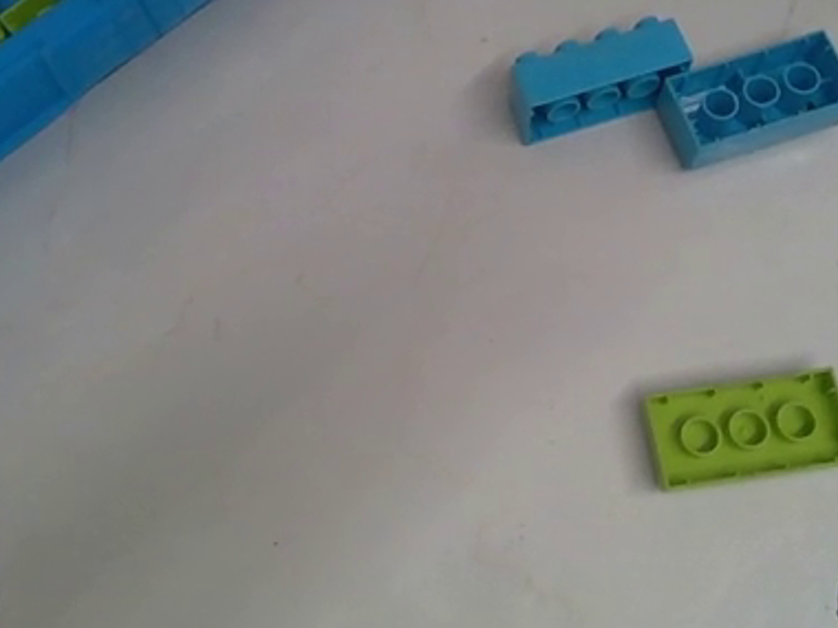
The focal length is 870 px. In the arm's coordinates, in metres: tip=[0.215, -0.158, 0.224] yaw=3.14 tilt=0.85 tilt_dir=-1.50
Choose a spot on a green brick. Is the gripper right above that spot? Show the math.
Green brick: at (748, 428)
Spot straight below the gripper: (464, 591)
Error right in the image ~ 0.097 m
Error up in the image ~ 0.049 m
Image right, in the arm's axes = (cos(yaw), sin(yaw)) = (cos(3.14), sin(3.14)) = (-1.000, 0.002)
Image up, in the arm's axes = (-sin(yaw), cos(yaw)) = (-0.002, -1.000)
Move = error right * image right + error up * image up = 0.097 * (-1.000, 0.002) + 0.049 * (-0.002, -1.000) = (-0.097, -0.049) m
Target = tip + move = (0.215, -0.158) + (-0.097, -0.049) = (0.118, -0.207) m
Distance to move = sqrt((-0.097)**2 + (-0.049)**2) = 0.109 m
Lined up (within 0.02 m)? 0.109 >= 0.02, so no
